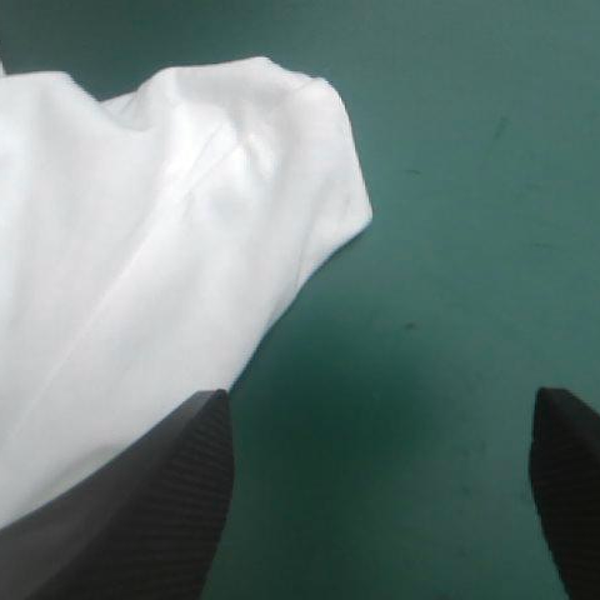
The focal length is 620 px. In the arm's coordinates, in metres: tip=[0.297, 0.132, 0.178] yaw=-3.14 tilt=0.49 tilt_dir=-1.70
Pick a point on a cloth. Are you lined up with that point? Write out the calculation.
Cloth: at (154, 221)
Going straight down, the gripper lands at: (353, 396)
Gap right in the image: about -0.070 m
Gap up in the image: about 0.058 m
Image right, in the arm's axes = (cos(yaw), sin(yaw)) = (cos(-3.14), sin(-3.14)) = (-1.000, -0.002)
Image up, in the arm's axes = (-sin(yaw), cos(yaw)) = (0.002, -1.000)
Move = gap right * image right + gap up * image up = -0.070 * (-1.000, -0.002) + 0.058 * (0.002, -1.000) = (0.070, -0.058) m
Goal = tip + move = (0.297, 0.132) + (0.070, -0.058) = (0.367, 0.074) m
Distance to move = sqrt(0.070^2 + (-0.058)^2) = 0.091 m
Lined up (within 0.02 m)? 0.091 >= 0.02, so no
